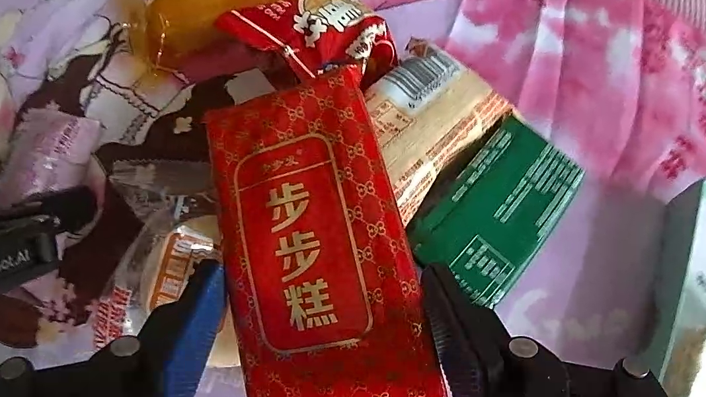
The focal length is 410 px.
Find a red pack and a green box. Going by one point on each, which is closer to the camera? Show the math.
Red pack: at (339, 358), depth: about 8.9 cm
Green box: at (501, 209), depth: about 13.6 cm
Depths: 8.9 < 13.6
Closer to the camera: red pack
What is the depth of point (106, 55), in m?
0.220
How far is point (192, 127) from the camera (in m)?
0.195
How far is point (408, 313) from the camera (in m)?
0.092
